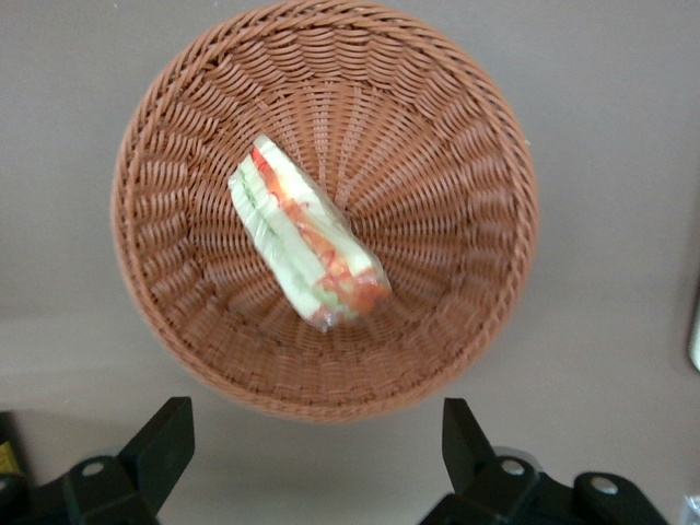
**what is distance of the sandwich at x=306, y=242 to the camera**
9.6 in.

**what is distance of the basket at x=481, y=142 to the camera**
11.6 in.

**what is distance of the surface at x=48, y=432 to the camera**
15.8 in.

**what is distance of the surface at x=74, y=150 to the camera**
13.0 in.

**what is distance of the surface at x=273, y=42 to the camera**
10.6 in.

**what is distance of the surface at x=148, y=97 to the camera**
10.4 in.

